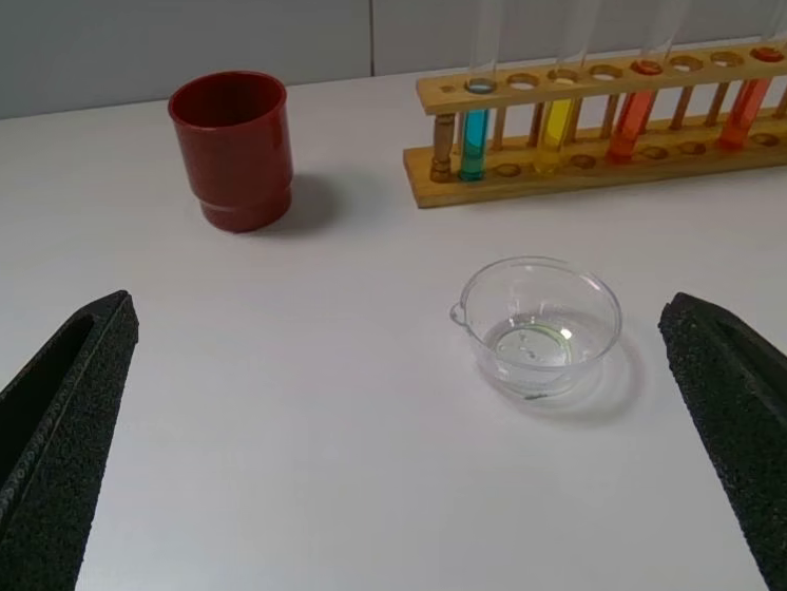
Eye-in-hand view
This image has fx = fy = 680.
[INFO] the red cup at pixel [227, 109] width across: 74mm.
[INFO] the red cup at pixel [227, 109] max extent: 117mm.
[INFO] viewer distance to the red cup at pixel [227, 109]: 508mm.
